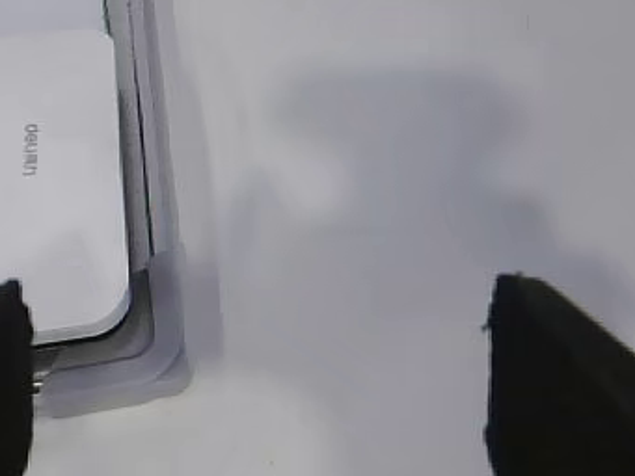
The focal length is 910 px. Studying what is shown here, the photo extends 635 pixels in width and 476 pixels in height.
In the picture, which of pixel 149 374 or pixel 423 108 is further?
pixel 423 108

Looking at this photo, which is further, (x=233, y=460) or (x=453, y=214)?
(x=453, y=214)

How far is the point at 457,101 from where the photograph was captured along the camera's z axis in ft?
1.213

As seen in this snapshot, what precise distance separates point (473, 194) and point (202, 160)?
4.09 inches

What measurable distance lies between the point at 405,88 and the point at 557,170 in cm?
6.8

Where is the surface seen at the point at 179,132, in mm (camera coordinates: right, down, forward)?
(-54, -41, 353)

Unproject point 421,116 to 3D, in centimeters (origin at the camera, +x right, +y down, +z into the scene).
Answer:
(4.2, -4.9, 36.5)

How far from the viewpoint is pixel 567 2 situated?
40.0 centimetres

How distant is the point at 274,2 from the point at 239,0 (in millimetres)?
16

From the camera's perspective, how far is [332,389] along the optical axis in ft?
1.010

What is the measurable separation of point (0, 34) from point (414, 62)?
0.566ft

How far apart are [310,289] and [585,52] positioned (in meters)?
0.162

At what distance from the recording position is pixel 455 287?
32.9cm

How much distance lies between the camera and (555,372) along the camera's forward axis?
0.102 meters

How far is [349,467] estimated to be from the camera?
0.296 m

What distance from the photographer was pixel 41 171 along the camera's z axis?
12.52 inches

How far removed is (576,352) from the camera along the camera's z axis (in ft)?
0.323

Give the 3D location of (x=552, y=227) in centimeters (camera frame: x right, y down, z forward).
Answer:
(8.6, -0.4, 34.3)

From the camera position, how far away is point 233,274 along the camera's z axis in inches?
12.81

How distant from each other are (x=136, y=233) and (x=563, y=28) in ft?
0.667
